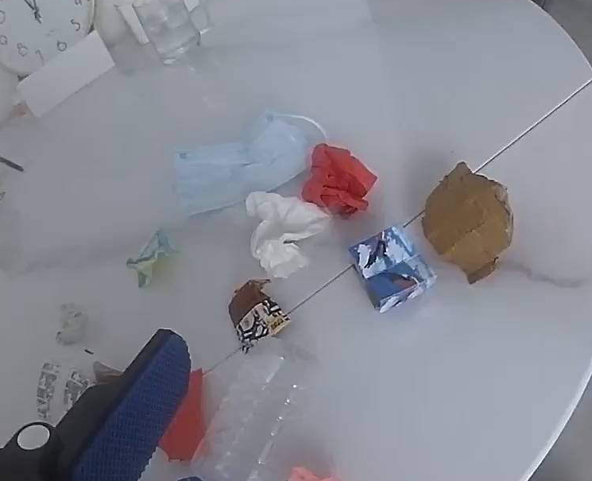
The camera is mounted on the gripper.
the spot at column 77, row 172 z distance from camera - 68.4 cm
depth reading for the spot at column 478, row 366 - 35.5 cm
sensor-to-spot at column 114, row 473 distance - 8.6 cm
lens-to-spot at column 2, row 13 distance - 75.8 cm
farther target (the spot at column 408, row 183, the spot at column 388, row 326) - The spot at column 408, row 183
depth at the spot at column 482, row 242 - 37.2 cm
